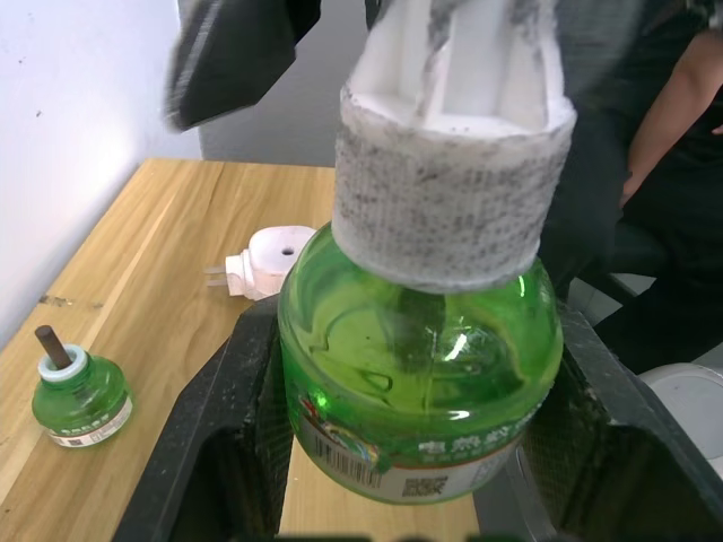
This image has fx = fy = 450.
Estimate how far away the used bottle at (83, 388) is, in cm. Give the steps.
True size ≈ 5.5 cm
Edges: (80, 447), (85, 350)
Size in the image = √((85 - 80)² + (447 - 350)²) = 97 px
Depth = focal length × true size / size in the image = 450 × 5.5 / 97 = 25.5 cm
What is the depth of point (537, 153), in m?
0.048
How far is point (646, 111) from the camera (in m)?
0.813
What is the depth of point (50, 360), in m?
0.232
